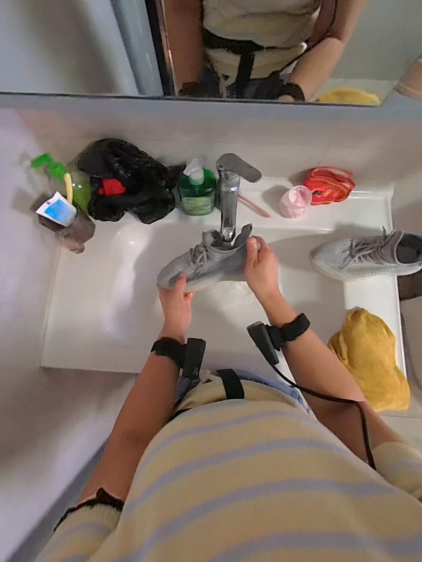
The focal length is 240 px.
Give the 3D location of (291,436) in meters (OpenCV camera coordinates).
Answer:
(0.076, 0.148, 0.238)

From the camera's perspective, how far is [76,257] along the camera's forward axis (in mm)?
558

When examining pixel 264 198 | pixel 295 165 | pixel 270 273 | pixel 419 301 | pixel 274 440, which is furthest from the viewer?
pixel 419 301

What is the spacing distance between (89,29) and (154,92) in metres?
0.41

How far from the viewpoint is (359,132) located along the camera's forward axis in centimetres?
44.3

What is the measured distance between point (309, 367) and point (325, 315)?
0.25 m

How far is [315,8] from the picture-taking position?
0.45 metres

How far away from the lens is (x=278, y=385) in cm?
45.9

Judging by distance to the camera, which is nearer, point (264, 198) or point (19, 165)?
point (19, 165)

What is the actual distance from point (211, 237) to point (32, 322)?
1.391 feet

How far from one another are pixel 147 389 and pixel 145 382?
0.01 meters

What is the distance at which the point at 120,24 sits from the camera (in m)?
0.76

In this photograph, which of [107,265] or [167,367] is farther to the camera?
[107,265]

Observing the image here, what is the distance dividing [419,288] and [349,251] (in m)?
0.99

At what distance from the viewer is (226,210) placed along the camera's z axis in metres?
0.46

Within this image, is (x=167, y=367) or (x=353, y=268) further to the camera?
(x=353, y=268)

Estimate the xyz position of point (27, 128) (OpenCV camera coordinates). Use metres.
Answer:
(-0.346, -0.289, 0.417)

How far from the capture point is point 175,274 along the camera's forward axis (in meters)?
0.51

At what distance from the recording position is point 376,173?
0.55m

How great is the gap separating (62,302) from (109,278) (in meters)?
0.12

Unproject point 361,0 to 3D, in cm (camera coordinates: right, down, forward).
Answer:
(26.6, -50.0, 40.5)

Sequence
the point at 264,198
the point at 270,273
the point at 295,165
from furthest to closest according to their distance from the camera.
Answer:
the point at 264,198, the point at 295,165, the point at 270,273

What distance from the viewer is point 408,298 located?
129.2cm
